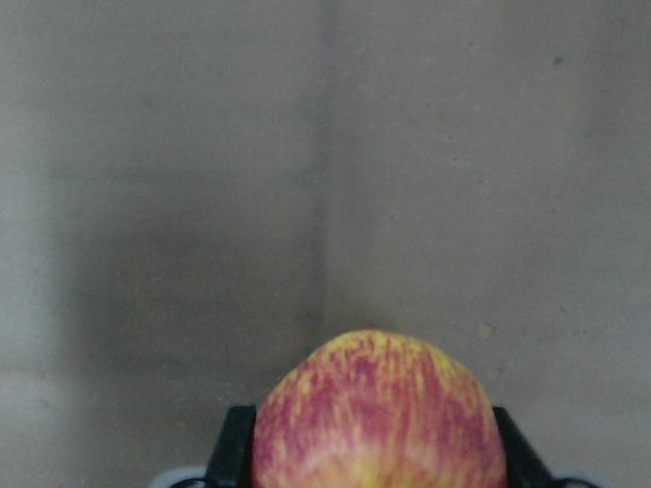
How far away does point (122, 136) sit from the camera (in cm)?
15.4

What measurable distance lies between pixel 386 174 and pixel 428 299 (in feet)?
0.124

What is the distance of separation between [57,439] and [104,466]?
1.7cm

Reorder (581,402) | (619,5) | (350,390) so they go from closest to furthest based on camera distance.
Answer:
(350,390) → (619,5) → (581,402)

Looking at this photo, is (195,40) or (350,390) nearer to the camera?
(350,390)

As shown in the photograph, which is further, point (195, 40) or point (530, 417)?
point (530, 417)

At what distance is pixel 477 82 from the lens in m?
0.147

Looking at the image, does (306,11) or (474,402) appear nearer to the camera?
(474,402)

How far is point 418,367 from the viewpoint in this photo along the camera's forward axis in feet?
0.397

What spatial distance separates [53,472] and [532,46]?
0.191 metres

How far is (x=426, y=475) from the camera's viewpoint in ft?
0.341

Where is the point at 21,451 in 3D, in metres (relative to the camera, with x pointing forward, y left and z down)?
(0.178, 0.098, 0.067)

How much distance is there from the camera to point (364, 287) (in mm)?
160

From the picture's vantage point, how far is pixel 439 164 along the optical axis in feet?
0.499

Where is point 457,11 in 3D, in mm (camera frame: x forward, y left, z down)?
(143, -33, -59)

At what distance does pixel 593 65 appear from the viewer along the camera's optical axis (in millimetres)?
145

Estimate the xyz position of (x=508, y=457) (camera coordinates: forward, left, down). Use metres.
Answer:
(0.117, -0.038, 0.045)

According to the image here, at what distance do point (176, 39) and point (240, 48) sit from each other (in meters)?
0.017

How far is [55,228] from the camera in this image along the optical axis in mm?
161

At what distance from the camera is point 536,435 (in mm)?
169

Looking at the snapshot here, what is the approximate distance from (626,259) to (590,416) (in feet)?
0.160

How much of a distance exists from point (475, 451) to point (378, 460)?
0.80 inches

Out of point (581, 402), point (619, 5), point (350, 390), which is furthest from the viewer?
point (581, 402)
